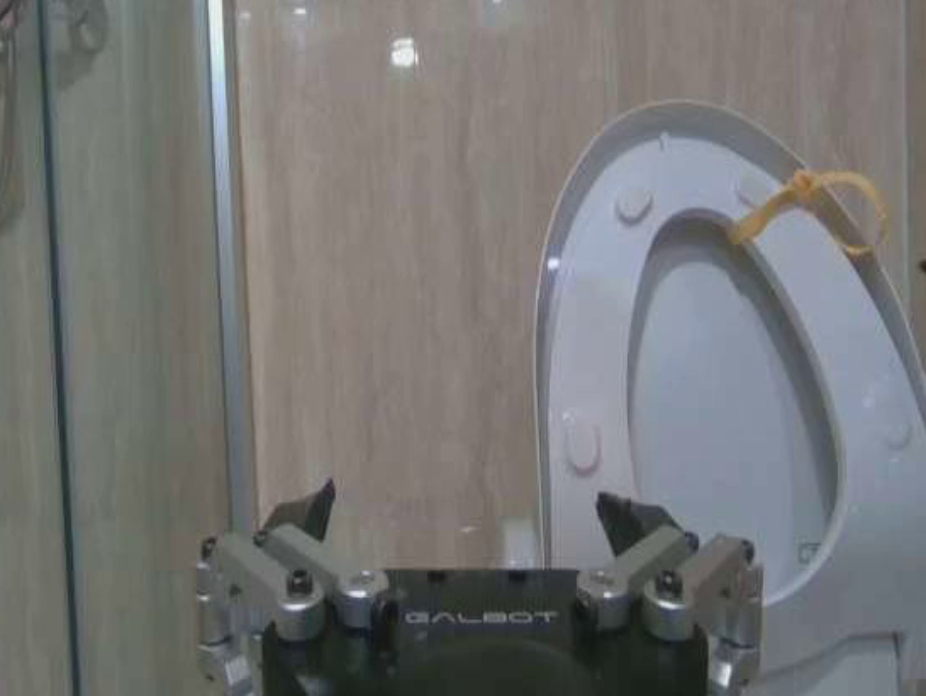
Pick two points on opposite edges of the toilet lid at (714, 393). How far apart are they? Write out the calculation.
Real size ≈ 36.8 cm
Edges: (538, 402), (921, 384)
Size in the image = √((921 − 538)² + (402 − 384)²) = 383 px
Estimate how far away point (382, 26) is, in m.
0.880
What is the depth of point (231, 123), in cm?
87.7
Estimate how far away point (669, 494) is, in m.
0.590
